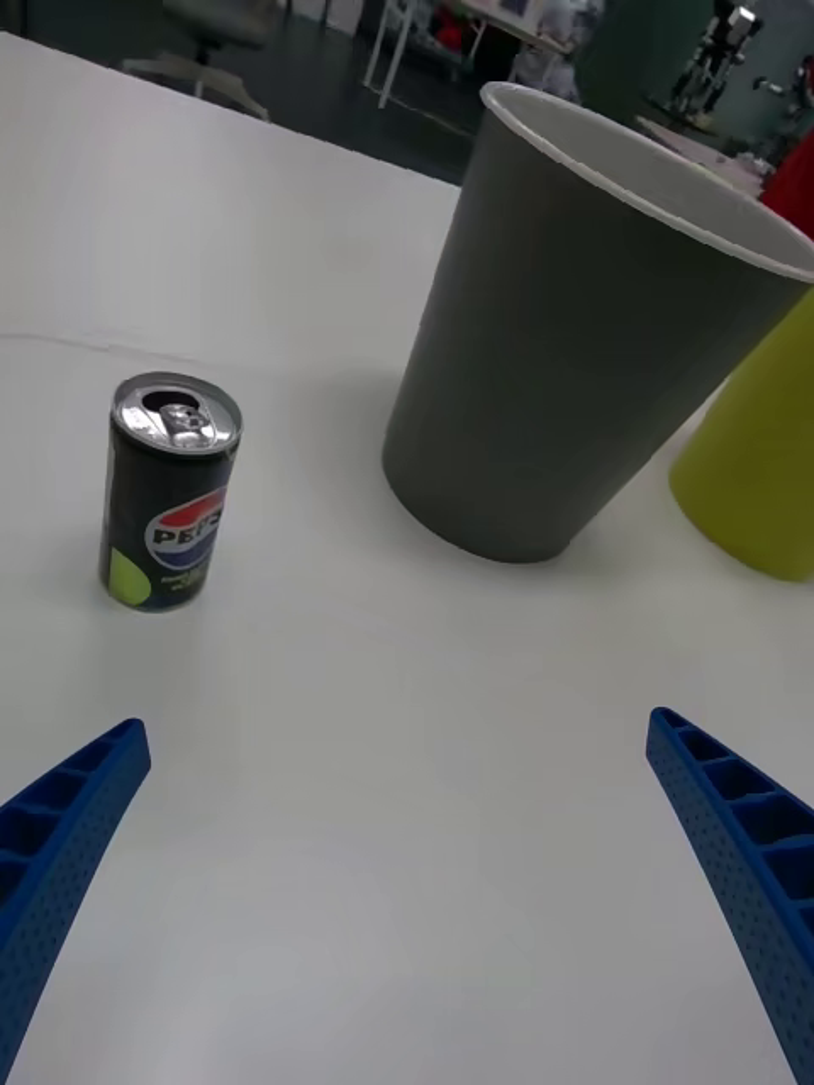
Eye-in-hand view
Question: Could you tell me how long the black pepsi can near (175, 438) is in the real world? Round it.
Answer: Approximately 4 in

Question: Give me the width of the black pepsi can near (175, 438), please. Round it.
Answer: Approximately 2 in

